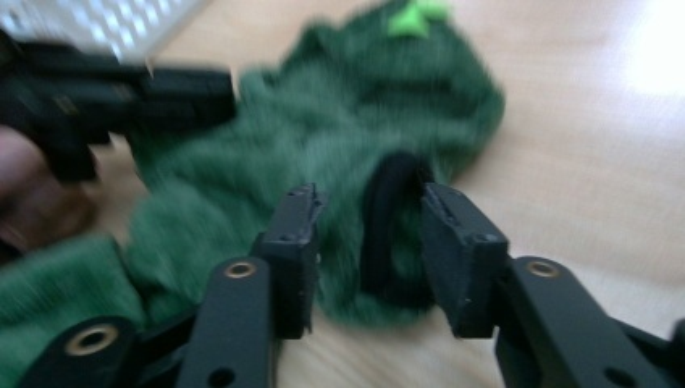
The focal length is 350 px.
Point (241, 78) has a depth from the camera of 196mm.
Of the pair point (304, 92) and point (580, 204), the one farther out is point (304, 92).
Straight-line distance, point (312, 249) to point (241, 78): 149mm.
